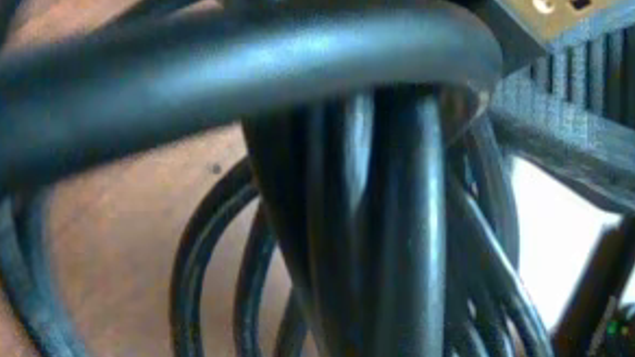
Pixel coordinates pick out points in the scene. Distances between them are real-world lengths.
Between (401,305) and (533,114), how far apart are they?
0.09 meters

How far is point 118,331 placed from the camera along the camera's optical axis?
0.30m

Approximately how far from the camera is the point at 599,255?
1.441ft

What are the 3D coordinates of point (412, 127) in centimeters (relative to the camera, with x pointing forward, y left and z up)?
(7.1, -1.0, 0.5)

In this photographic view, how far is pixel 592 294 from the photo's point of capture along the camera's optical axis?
42.4 centimetres

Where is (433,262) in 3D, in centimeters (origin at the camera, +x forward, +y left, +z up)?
(7.1, -1.2, -0.9)

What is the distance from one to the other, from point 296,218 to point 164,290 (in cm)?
24.8

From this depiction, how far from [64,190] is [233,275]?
82mm

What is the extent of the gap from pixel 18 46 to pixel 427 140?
29.1 centimetres

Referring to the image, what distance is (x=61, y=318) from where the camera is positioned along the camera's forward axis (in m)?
0.29

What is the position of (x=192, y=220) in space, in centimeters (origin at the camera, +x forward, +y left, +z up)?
(30.3, 5.1, -1.8)

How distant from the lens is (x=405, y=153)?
0.07m

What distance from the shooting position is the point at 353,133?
7.2 centimetres

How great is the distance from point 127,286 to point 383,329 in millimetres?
255

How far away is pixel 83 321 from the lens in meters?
0.30

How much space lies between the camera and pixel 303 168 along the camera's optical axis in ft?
0.25

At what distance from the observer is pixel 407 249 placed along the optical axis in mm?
70
